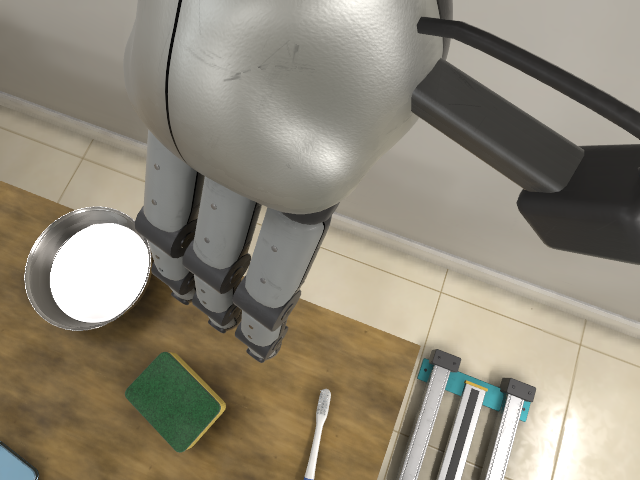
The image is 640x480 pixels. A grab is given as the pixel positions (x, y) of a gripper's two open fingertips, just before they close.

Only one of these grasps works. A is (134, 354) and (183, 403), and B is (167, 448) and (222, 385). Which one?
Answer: B

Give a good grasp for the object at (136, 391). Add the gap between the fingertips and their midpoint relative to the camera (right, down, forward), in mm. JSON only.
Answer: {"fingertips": [[151, 430], [206, 369]], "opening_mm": 88, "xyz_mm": [-162, 184, 520]}

